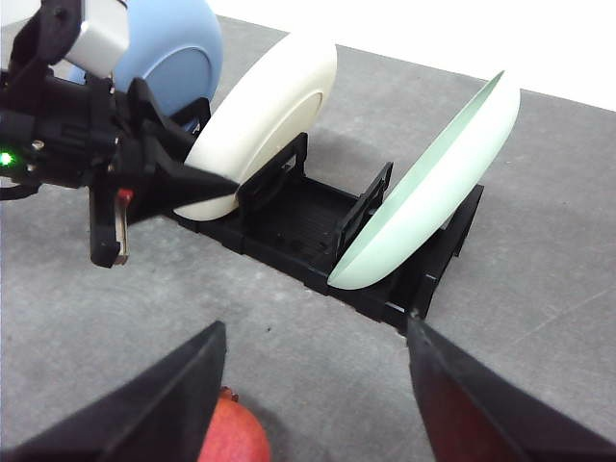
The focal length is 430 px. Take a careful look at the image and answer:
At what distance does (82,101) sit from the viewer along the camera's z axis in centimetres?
26.7

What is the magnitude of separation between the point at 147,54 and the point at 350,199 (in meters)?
0.225

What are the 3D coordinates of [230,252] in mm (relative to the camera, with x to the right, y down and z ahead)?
(-81, 22, 410)

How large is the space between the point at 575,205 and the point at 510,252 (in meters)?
0.113

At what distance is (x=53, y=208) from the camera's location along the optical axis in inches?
17.53

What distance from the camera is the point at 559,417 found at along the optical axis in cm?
7.6

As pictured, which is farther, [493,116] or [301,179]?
[301,179]

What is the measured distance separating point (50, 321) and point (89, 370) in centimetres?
6.1

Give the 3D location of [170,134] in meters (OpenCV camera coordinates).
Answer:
(-0.106, -0.070, 0.319)

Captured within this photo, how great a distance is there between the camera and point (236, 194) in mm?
358

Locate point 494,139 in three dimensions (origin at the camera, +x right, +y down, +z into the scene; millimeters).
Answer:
(101, -51, 248)

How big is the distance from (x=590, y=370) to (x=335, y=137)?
0.364m

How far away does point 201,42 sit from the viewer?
39.5 cm

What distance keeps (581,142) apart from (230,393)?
0.516 meters

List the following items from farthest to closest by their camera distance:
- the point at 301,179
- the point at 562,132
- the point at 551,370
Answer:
the point at 562,132 > the point at 301,179 > the point at 551,370

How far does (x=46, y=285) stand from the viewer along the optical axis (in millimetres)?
378

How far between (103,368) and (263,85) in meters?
0.238

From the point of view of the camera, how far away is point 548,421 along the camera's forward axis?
0.075 meters

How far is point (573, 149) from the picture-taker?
0.535 metres

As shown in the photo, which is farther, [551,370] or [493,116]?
[551,370]

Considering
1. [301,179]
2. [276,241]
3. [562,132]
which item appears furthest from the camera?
[562,132]

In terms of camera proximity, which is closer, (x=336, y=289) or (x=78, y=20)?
(x=78, y=20)

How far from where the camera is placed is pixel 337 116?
0.585m
